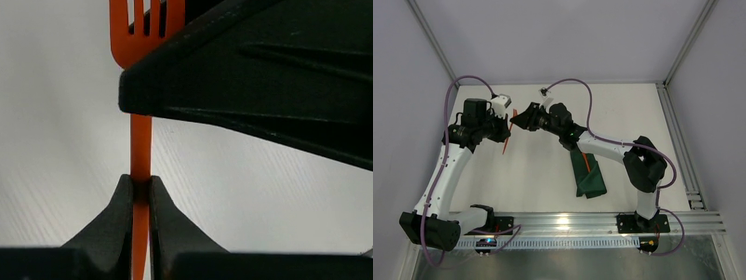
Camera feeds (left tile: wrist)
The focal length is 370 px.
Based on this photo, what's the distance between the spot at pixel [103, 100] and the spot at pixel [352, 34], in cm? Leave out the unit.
29.1
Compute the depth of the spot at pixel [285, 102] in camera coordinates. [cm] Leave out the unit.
10.6
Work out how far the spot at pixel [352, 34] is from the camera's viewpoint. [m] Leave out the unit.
0.093
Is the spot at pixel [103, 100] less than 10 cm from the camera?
no
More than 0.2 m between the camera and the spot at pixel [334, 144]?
no
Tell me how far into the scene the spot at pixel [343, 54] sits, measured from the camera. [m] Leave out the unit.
0.096
